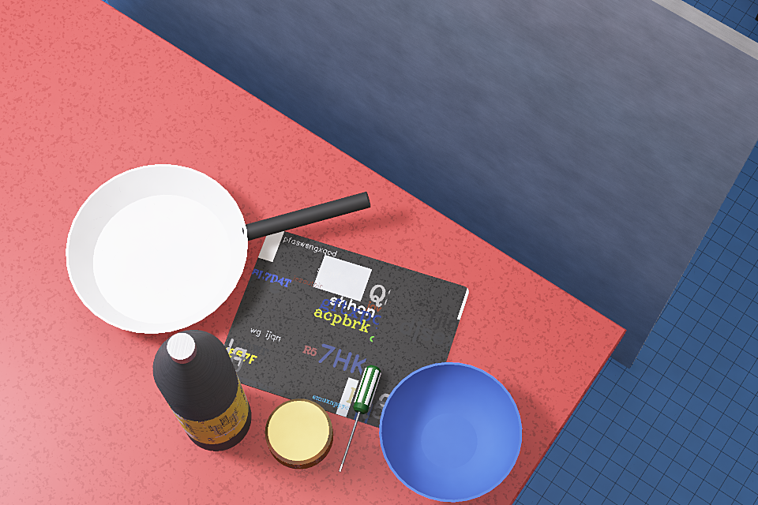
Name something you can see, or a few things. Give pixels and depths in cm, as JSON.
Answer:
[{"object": "can", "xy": [299, 433], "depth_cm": 170.3}, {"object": "pan", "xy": [169, 246], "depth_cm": 183.1}]

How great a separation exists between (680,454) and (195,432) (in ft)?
4.219

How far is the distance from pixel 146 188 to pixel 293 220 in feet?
0.716

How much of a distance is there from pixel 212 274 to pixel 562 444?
106.9 cm

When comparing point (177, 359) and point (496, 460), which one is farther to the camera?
point (496, 460)

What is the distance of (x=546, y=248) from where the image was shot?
2448 millimetres

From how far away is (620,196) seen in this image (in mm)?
2097

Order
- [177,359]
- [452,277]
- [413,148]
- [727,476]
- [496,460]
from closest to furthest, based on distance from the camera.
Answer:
[177,359]
[496,460]
[452,277]
[413,148]
[727,476]

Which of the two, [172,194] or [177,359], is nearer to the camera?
[177,359]

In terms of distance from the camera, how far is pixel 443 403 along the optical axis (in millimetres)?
1741

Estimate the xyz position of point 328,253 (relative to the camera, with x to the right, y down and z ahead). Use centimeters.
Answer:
(-6.9, 0.2, 182.5)

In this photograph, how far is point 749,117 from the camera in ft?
5.568

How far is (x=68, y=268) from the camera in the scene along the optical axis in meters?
1.778

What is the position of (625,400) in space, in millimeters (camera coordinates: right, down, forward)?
(486, 292, 2674)

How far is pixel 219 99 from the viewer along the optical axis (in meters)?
1.915

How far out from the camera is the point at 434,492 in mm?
1675

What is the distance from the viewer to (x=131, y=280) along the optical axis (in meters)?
1.814

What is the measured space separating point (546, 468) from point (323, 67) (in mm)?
889
